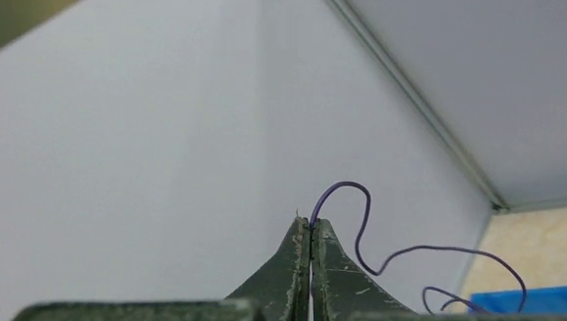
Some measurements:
**Which has the lower depth value, point <57, 169> or point <406, 98>?**
point <57, 169>

**How far is point <208, 176> from where the picture was taken (centimeters)? Round it. Leave out the unit.**
75

**which one closer to camera, point <330, 240> or point <458, 46>?**
point <330, 240>

**camera to point <478, 128> distance pls
Use centimeters. Round it. Leave out the unit.**
98

